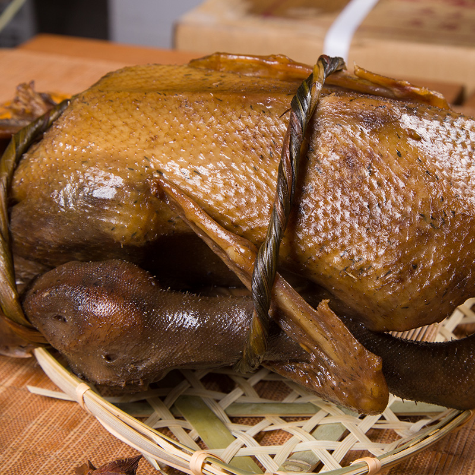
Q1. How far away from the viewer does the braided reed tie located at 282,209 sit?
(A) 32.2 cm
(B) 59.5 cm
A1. B

